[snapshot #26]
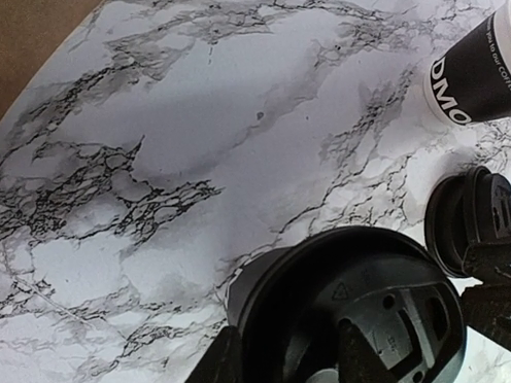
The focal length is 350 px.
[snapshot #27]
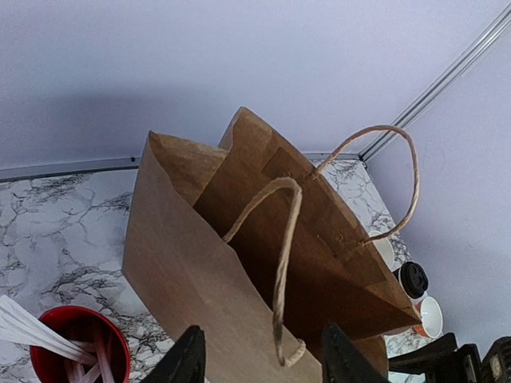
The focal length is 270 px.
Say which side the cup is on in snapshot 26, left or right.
Right

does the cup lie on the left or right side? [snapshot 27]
Left

